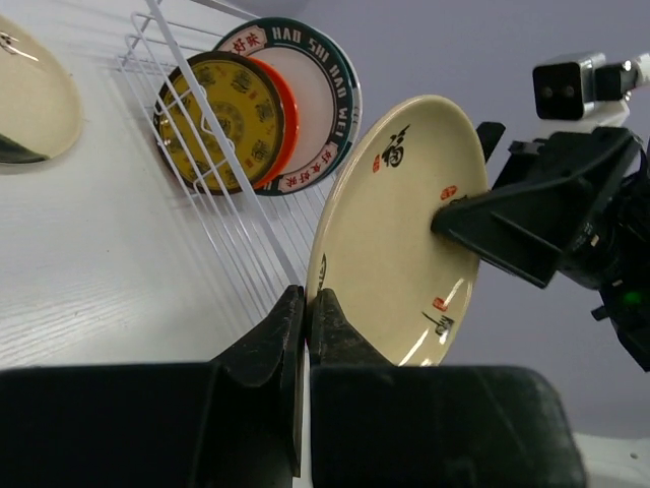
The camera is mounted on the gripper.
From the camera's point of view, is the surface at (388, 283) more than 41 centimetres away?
No.
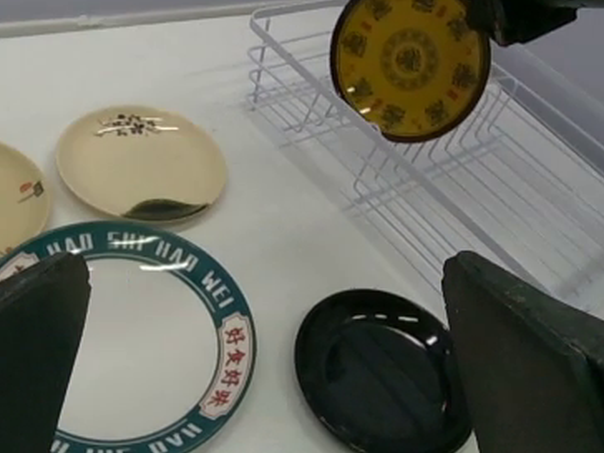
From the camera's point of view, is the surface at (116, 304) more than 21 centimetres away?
Yes.
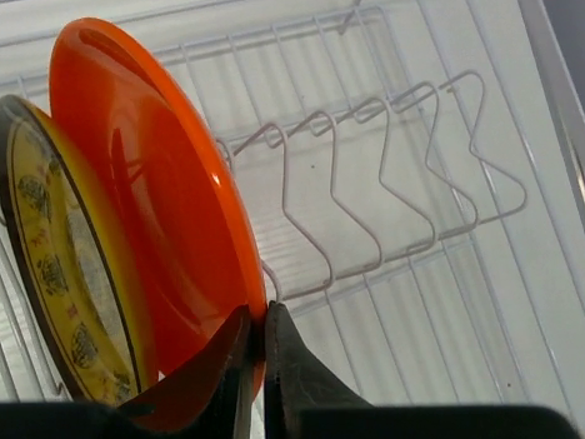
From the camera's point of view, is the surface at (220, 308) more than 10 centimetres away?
Yes.
